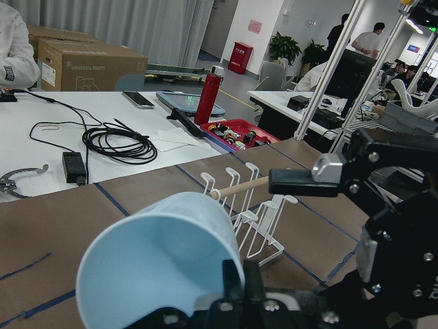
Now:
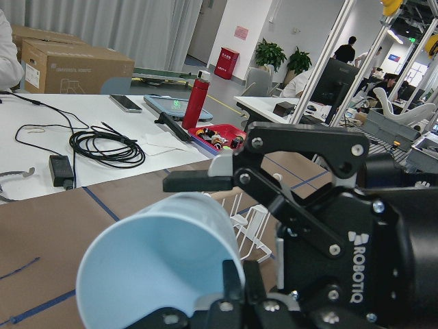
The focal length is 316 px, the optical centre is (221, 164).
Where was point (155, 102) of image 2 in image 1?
[167, 98]
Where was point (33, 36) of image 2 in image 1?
[48, 35]
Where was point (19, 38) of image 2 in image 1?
[35, 38]
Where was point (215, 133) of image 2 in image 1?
[228, 128]
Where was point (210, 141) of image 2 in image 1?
[222, 136]
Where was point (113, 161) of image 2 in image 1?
[125, 157]
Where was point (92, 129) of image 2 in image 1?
[105, 125]
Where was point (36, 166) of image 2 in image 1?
[50, 163]
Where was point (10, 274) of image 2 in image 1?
[22, 269]
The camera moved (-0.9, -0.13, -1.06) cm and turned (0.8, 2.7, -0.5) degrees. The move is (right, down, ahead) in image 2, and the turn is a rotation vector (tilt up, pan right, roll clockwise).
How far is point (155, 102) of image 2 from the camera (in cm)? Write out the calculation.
Same point in image 1: (167, 98)
Lens distortion: small
Without the rotation = (167, 98) rotated by (-0.8, -2.7, 0.5) degrees = (152, 101)
Disparity in x = 152 - 155 = -3 px, too small to triangulate
Depth ~ 147.3 cm
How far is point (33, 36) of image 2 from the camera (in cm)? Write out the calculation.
Same point in image 1: (48, 35)
Lens distortion: small
Without the rotation = (48, 35) rotated by (-0.8, -2.7, 0.5) degrees = (30, 35)
Disparity in x = 30 - 33 = -3 px, too small to triangulate
Depth ~ 275.3 cm
